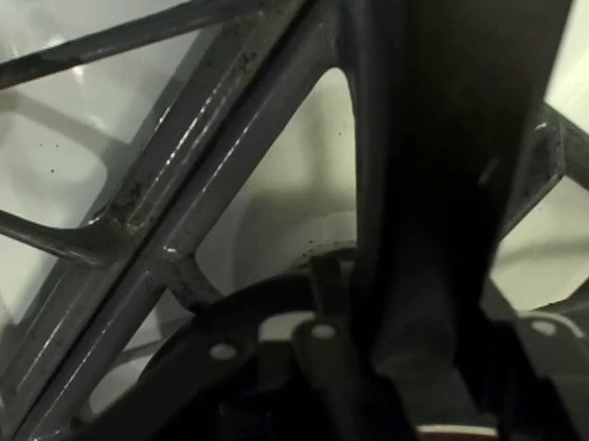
the surface at 45,178 depth	11.0 inches.
the surface at 300,103 depth	9.9 inches.
the surface at 308,114 depth	11.1 inches.
the surface at 541,343 depth	4.9 inches.
the surface at 99,0 depth	9.5 inches.
the surface at 136,151 depth	11.0 inches.
the surface at 308,114 ↔ the surface at 136,151 distance	2.8 inches.
